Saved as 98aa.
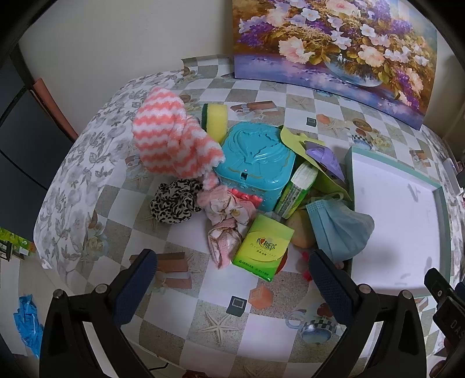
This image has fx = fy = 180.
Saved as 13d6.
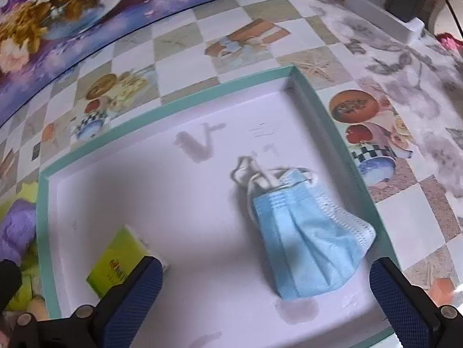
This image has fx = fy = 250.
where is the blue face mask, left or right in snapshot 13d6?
right

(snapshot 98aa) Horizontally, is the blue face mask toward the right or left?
right

